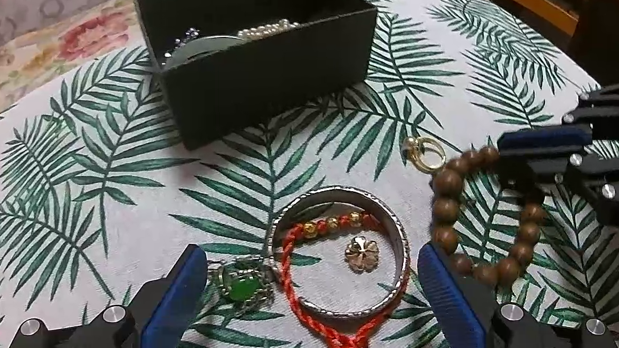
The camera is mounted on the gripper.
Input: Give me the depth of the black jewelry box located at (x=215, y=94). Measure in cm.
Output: 15 centimeters
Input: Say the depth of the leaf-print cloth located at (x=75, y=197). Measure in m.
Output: 0.15 meters
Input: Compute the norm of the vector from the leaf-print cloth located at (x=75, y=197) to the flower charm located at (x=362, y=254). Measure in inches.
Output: 6 inches
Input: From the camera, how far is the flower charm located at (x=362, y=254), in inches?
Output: 5 inches
